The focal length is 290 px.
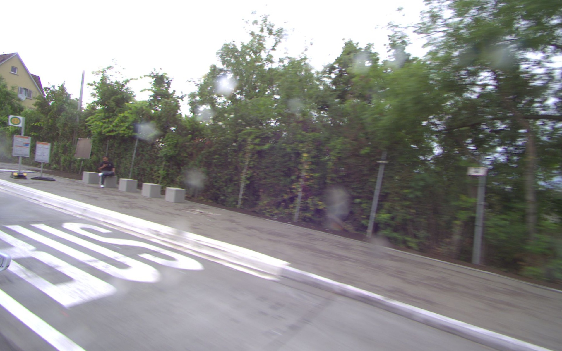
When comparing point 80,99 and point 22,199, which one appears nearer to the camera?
point 22,199

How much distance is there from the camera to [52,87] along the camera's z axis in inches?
810

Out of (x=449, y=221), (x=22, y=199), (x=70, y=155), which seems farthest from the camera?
(x=70, y=155)

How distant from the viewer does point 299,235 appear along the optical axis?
7641mm

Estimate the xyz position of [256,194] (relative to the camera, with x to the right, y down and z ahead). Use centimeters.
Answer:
(-98, 42, 1086)

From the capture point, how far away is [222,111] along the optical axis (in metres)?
12.5

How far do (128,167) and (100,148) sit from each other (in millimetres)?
3145

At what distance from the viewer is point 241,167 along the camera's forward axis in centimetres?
1144

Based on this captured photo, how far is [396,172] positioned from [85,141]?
18264mm

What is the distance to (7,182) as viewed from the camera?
10.8 meters

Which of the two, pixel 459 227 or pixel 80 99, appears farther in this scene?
pixel 80 99

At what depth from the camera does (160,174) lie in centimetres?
1347

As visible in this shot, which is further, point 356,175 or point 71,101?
point 71,101

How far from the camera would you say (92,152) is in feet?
56.2

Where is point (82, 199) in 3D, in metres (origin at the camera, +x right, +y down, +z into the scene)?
(-6.37, 0.51, 9.18)

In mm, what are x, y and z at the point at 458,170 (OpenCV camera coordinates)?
(5092, -360, 8328)

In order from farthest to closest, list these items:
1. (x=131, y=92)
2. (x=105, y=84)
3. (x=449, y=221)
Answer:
(x=131, y=92), (x=105, y=84), (x=449, y=221)

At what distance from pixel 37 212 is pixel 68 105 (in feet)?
52.0

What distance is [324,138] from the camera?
999 cm

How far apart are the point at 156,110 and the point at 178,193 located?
17.2 feet

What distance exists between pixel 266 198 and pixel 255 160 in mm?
1502

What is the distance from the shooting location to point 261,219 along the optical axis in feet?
31.7

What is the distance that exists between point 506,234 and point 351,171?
4187mm
